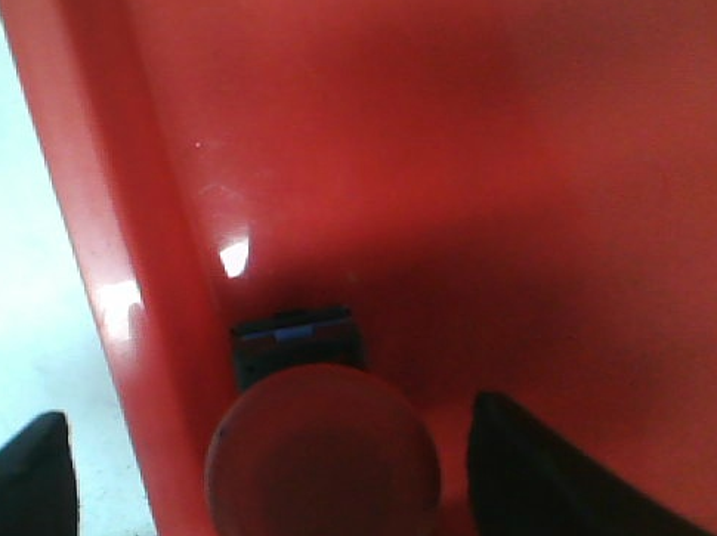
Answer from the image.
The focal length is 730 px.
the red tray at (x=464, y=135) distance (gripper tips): 106 millimetres.
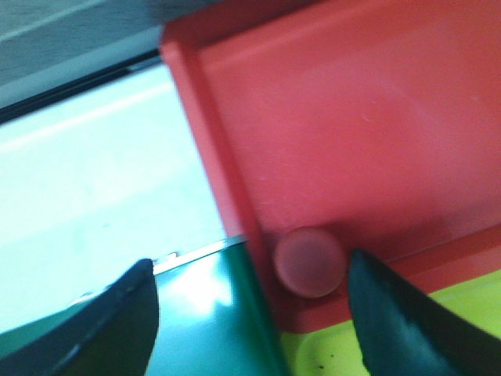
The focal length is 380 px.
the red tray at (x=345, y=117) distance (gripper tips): 216 millimetres.
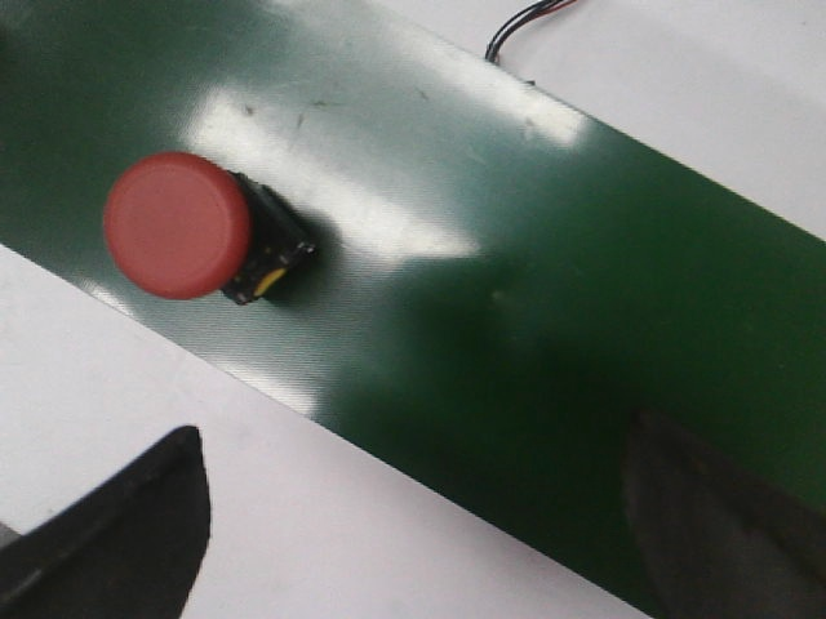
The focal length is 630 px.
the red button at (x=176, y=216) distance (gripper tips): 96 millimetres.
